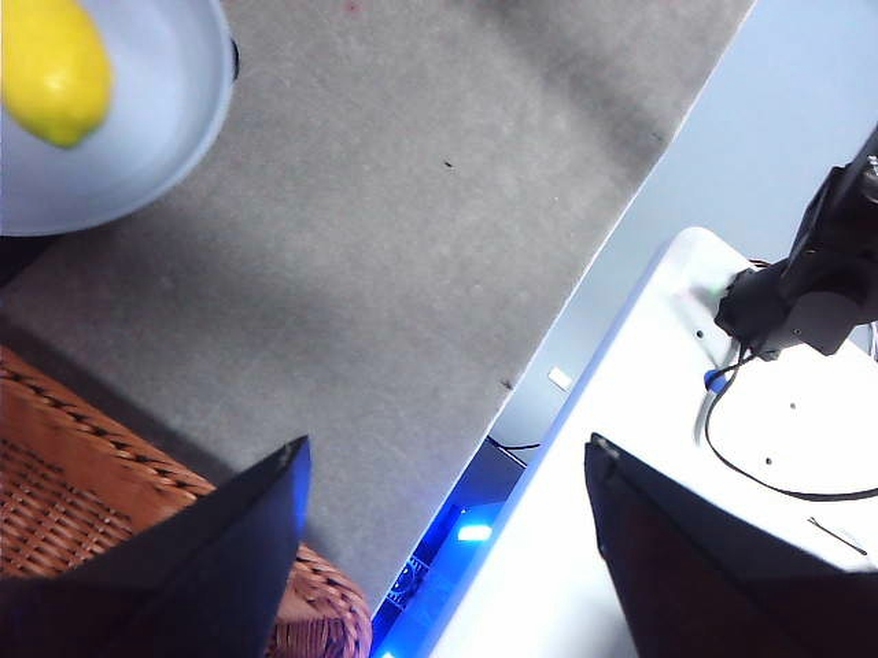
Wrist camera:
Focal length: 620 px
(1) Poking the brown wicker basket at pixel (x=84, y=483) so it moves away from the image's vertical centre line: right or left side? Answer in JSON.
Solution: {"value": "right"}
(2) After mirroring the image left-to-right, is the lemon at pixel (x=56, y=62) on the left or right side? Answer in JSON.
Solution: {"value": "right"}
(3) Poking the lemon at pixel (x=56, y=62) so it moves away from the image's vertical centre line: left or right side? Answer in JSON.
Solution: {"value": "right"}
